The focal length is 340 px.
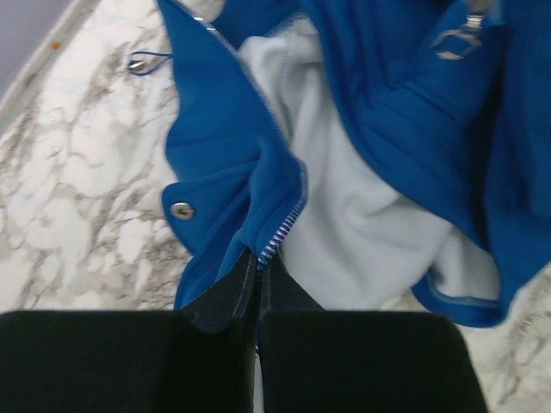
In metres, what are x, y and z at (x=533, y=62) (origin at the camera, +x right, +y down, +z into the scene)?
(0.126, -0.073, 0.164)

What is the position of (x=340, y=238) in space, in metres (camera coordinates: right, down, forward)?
(0.046, 0.021, 0.248)

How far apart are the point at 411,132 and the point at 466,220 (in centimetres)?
8.0

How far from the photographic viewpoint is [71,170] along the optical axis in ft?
1.400

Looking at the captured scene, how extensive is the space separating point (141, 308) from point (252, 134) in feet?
0.847

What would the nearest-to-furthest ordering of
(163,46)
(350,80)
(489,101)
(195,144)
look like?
(489,101) → (350,80) → (195,144) → (163,46)

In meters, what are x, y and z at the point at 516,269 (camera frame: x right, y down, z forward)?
(0.178, 0.044, 0.249)

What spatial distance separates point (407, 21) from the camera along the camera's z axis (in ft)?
0.890

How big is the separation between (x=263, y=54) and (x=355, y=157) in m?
0.111

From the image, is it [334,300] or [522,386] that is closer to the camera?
[334,300]

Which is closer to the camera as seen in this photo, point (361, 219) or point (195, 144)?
point (361, 219)

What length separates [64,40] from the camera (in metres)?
0.445

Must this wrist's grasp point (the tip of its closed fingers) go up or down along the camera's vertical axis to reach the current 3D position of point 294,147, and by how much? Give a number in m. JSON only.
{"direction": "up", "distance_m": 0.070}

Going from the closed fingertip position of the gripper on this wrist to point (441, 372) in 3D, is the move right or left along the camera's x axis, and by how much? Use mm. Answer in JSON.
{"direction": "right", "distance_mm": 22}

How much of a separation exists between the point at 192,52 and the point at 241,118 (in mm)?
94

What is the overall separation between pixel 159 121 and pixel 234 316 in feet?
1.232

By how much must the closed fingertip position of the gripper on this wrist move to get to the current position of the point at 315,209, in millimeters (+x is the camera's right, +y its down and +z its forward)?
(35, -20, 107)

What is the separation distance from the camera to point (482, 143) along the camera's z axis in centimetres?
25.3

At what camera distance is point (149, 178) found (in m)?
0.401

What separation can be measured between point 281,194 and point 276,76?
150mm

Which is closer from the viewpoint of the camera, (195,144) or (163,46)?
(195,144)

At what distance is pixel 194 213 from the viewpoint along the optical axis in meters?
0.290

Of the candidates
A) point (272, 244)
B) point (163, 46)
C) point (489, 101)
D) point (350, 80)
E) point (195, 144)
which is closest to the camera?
point (272, 244)

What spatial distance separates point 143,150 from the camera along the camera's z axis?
0.404 meters

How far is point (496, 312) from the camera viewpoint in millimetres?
269

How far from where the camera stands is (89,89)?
428 mm

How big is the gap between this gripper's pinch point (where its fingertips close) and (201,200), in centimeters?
14.4
